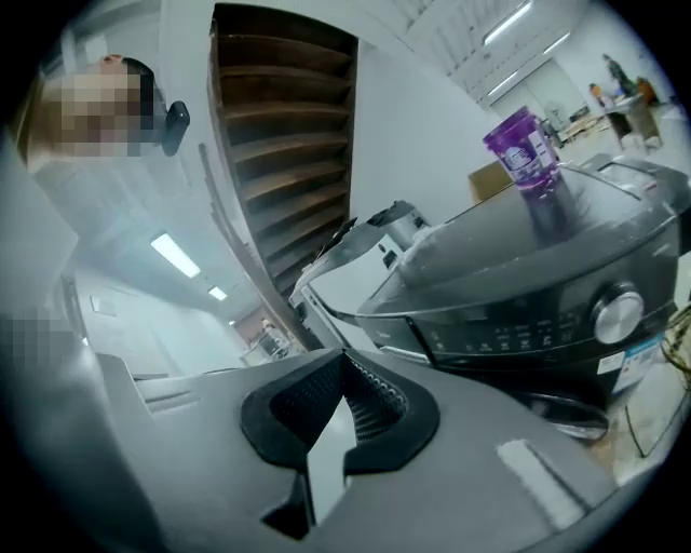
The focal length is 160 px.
If you measured from the camera, would the surface at (208,300) or the surface at (335,277) be closer?
The surface at (335,277).
depth check: the surface at (381,146) beyond the surface at (224,145)?
Yes.
What is the distance between the camera and the surface at (234,225) (cm)? Round it.
142 cm.
How far does the camera sit from the surface at (292,207) (cm)? Round it.
142 cm.
Estimate the distance that separates the surface at (292,207) and the surface at (208,300). [cm] Round it.
379 cm.
